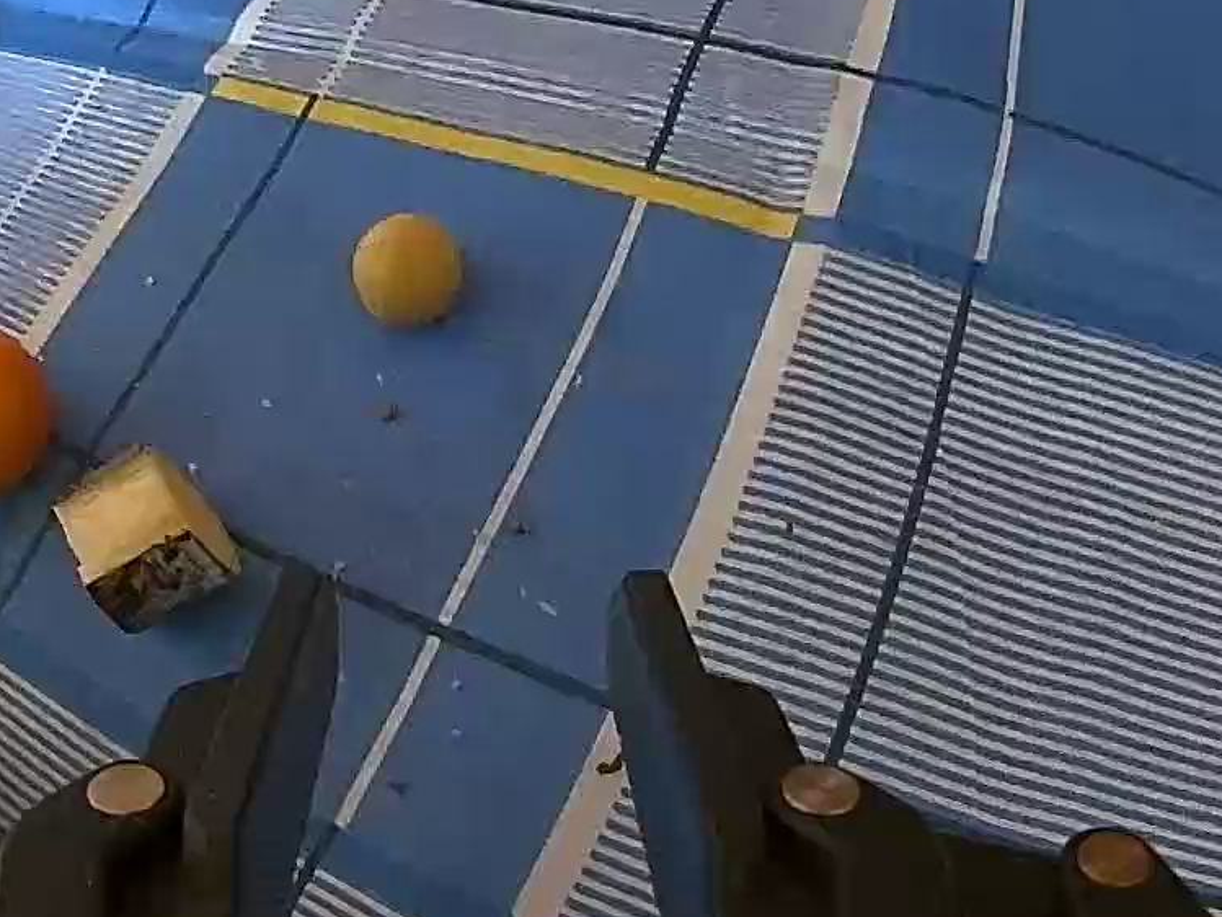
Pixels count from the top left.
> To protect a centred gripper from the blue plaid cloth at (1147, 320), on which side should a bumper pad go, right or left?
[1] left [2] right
[2] right
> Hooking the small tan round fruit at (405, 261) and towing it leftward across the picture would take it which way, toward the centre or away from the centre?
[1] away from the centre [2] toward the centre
[1] away from the centre
